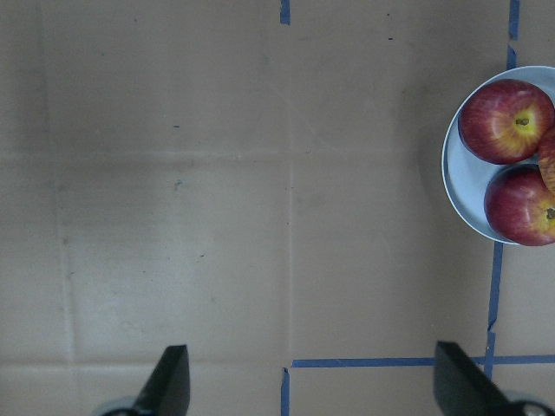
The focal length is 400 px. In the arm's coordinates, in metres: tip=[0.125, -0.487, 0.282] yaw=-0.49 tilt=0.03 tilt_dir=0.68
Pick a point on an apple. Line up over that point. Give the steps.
Apple: pixel (506, 117)
Spot straight below the gripper: (287, 239)
Offset right in the picture ≈ 0.192 m
Offset up in the picture ≈ 0.117 m
Picture right, in the arm's axes = (cos(yaw), sin(yaw)) = (cos(-0.49), sin(-0.49)) = (0.882, -0.471)
Picture up, in the arm's axes = (-sin(yaw), cos(yaw)) = (0.471, 0.882)
Move = offset right * picture right + offset up * picture up = 0.192 * (0.882, -0.471) + 0.117 * (0.471, 0.882) = (0.224, 0.013) m
Target = tip + move = (0.125, -0.487) + (0.224, 0.013) = (0.349, -0.474) m
Length of the move = sqrt(0.224^2 + 0.013^2) = 0.224 m
Lined up to begin with (within 0.02 m)? 0.224 >= 0.02, so no
